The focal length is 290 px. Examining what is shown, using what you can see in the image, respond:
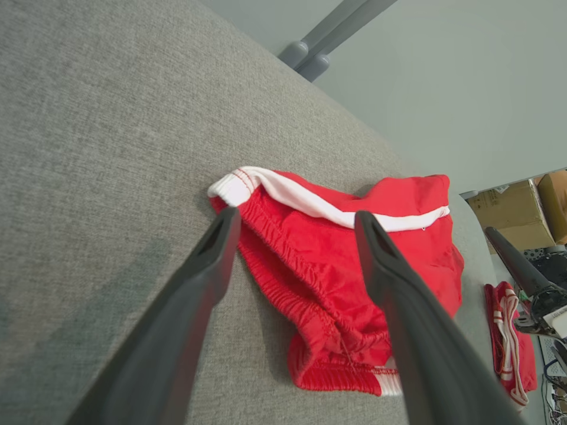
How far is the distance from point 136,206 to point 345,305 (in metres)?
0.121

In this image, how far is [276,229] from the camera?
6.25 inches

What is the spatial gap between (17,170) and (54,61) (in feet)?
0.174

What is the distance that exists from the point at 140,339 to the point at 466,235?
1.698ft

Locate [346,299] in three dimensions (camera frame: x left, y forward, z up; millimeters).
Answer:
(-37, 168, -50)

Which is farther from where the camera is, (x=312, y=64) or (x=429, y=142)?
(x=429, y=142)

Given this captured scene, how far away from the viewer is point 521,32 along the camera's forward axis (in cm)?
47.4

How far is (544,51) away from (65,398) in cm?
79.0

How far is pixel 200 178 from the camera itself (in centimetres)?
15.3

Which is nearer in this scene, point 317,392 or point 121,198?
point 121,198

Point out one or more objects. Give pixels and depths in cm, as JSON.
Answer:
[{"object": "red shorts", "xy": [323, 260], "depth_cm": 17.4}, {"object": "grey table", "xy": [58, 147], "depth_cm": 11.3}]

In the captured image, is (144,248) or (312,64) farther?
(312,64)

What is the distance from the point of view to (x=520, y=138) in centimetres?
75.8

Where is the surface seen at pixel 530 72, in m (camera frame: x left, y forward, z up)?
(-0.507, 0.555, 0.288)

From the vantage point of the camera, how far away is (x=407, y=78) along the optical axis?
1.927 feet

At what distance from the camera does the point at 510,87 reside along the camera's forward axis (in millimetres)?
597

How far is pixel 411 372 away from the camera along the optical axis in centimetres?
6.4

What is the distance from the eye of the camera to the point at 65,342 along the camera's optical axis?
0.101 m
